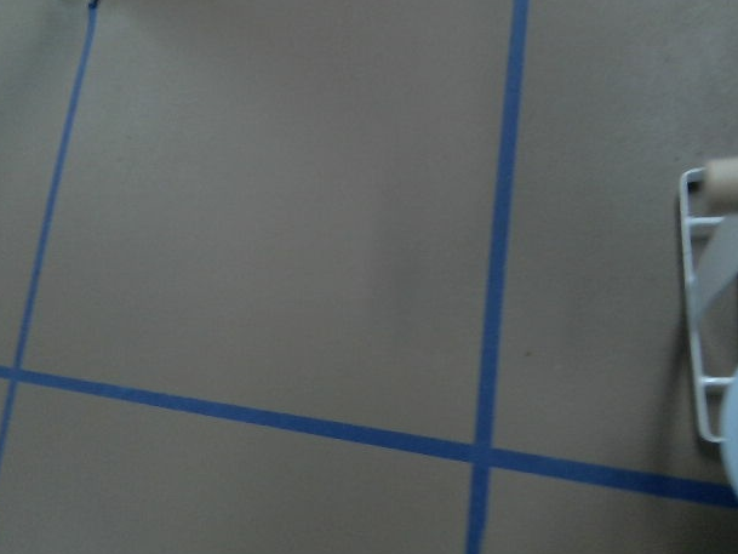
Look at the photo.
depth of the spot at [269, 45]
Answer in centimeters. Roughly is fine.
43 cm
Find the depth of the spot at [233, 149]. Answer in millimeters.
423 mm
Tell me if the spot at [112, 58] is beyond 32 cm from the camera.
Yes
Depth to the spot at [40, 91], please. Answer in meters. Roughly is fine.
0.54 m
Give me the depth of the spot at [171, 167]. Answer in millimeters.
446 mm
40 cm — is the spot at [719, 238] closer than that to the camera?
Yes
